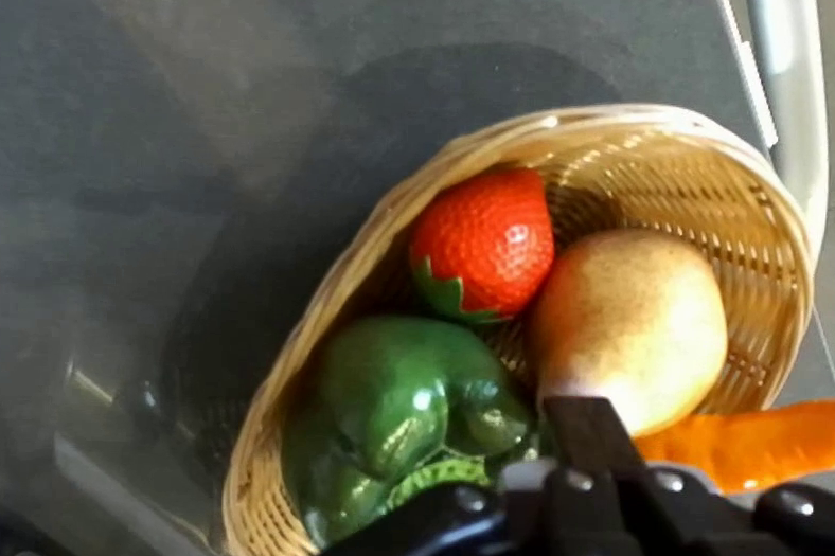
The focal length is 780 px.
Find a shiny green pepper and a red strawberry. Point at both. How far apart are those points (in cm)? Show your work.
Shiny green pepper: at (400, 396), depth ≈ 21.0 cm
Red strawberry: at (487, 241), depth ≈ 21.9 cm
Gap across the image ≈ 5.0 cm
Depth gap = 21.9 - 21.0 = 0.9 cm
Distance = √(gap across the image² + depth gap²) = √(5.0² + 0.9²) = 5.1 cm
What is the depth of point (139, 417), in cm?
30.3
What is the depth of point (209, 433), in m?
0.313
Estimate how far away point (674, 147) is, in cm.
21.0
